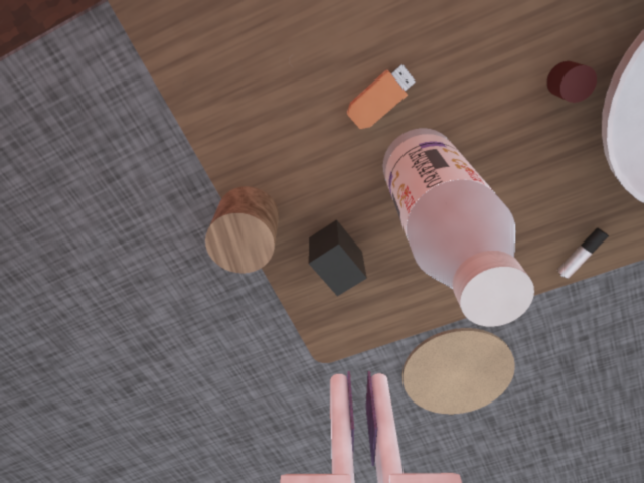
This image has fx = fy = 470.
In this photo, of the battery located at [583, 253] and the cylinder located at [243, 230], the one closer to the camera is the cylinder.
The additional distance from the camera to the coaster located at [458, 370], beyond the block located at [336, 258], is 0.10 metres.
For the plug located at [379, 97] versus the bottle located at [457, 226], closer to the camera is the bottle.
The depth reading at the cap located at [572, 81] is 0.29 metres.
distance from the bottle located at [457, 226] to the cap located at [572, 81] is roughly 0.15 metres
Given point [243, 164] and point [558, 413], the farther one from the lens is point [558, 413].
